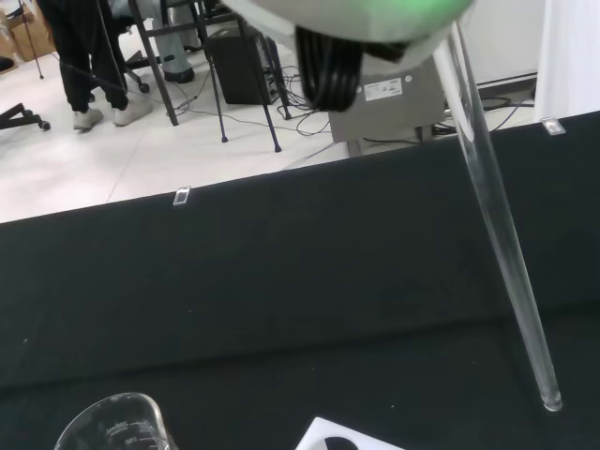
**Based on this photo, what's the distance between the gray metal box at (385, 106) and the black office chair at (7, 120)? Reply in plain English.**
Straight-line distance, the gray metal box at (385, 106) to the black office chair at (7, 120): 252.9 centimetres.

